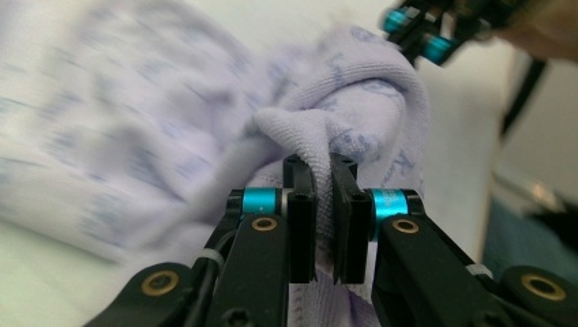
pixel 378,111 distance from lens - 15 cm
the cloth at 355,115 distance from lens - 15 cm
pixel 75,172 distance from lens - 18 cm
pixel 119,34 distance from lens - 28 cm
